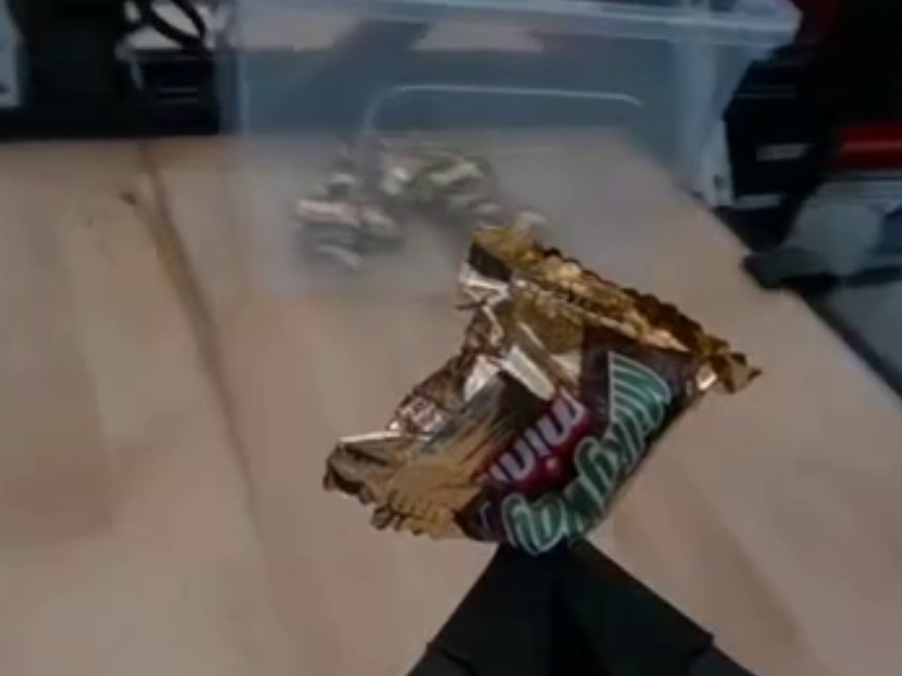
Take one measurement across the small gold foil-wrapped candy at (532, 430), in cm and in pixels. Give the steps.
Actual span ~ 3.6 cm
Edge pixels: (464, 536), (627, 286)
Span in the image = sqrt((627 - 464)**2 + (536 - 286)**2) = 298 px
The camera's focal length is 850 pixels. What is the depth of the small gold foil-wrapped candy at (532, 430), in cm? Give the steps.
Distance from the camera = focal length * actual span / span in the image = 850 * 3.6 / 298 = 10.3 cm
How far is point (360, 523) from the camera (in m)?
0.318
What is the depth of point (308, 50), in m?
0.312
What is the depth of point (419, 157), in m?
0.368
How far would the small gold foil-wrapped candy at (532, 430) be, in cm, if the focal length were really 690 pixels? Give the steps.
Distance from the camera = focal length * actual span / span in the image = 690 * 3.6 / 298 = 8.3 cm
